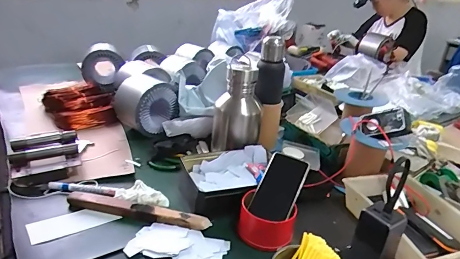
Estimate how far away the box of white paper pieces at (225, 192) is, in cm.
73.9
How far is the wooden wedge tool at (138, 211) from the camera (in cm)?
65.9
